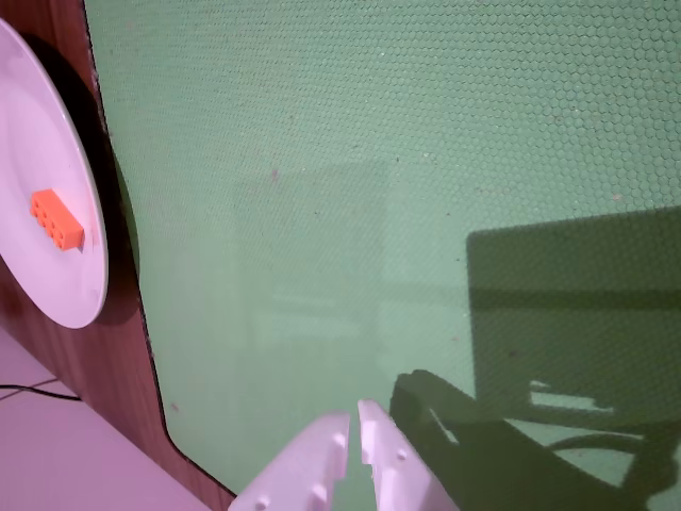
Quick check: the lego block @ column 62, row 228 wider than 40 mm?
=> No.
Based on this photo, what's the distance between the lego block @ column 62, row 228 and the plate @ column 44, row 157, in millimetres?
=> Approx. 48 mm.
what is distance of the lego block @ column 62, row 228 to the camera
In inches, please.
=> Approx. 8.8 in.
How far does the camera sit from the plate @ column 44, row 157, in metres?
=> Approx. 0.230 m.
